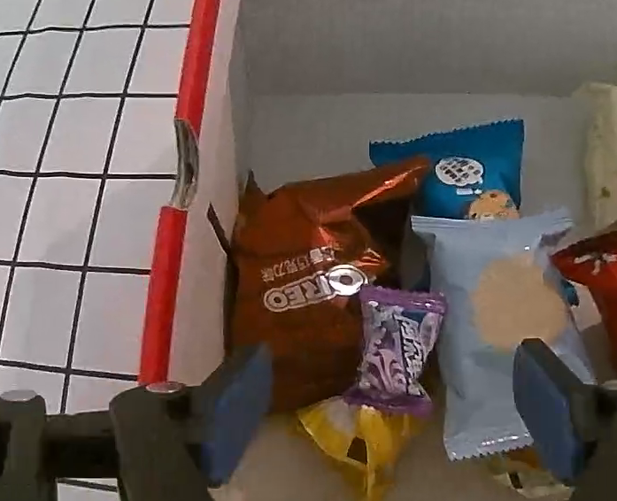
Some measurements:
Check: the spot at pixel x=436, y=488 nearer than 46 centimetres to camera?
Yes
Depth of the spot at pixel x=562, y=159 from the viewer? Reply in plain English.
From where the picture was taken, the spot at pixel x=562, y=159 is about 29 centimetres away.
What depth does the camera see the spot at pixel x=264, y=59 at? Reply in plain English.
From the lens, the spot at pixel x=264, y=59 is about 29 centimetres away.
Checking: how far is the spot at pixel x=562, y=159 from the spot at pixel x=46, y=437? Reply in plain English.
The 3D distance between the spot at pixel x=562, y=159 and the spot at pixel x=46, y=437 comes to 27 centimetres.
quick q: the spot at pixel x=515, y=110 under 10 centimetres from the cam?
No
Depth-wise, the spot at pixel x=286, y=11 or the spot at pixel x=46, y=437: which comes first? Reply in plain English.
Between the spot at pixel x=46, y=437 and the spot at pixel x=286, y=11, the nearer to the camera turns out to be the spot at pixel x=46, y=437.
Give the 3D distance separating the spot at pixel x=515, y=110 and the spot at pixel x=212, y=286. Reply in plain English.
The 3D distance between the spot at pixel x=515, y=110 and the spot at pixel x=212, y=286 comes to 18 centimetres.
